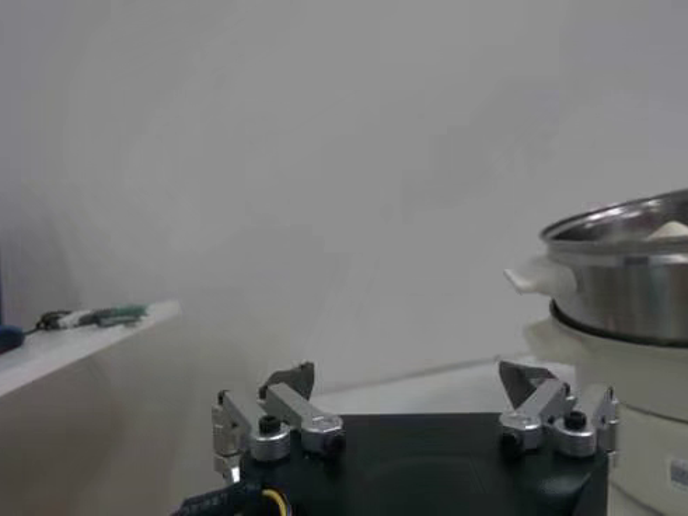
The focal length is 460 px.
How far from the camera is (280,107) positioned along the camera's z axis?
0.724 metres

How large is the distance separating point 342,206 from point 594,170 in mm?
382

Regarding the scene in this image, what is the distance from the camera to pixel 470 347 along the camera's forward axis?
0.721m

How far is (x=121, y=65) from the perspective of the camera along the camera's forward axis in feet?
2.506

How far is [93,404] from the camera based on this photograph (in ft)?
2.812

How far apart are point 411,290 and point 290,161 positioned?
10.91 inches

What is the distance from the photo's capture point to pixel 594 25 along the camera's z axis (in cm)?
62.3

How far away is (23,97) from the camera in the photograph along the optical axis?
803mm

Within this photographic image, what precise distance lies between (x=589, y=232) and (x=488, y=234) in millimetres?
240

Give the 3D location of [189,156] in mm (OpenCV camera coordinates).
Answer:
(-245, -163, 763)

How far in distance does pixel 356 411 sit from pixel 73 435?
562 millimetres

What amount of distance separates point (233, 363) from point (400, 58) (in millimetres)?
560

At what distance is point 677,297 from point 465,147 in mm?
457

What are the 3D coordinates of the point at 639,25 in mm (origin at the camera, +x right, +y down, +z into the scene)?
(417, -327, 612)

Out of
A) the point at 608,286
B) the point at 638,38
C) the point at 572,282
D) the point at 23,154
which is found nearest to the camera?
the point at 608,286

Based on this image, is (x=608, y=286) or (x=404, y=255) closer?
(x=608, y=286)

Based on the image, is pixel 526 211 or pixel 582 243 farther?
pixel 526 211

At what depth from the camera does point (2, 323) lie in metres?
0.696

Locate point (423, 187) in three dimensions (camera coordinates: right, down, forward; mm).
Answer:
(123, -108, 699)

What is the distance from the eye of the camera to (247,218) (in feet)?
2.488

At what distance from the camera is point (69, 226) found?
819mm

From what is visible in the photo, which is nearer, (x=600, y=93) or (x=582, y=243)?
(x=582, y=243)

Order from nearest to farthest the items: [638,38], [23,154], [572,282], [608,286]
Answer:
[608,286] → [572,282] → [638,38] → [23,154]
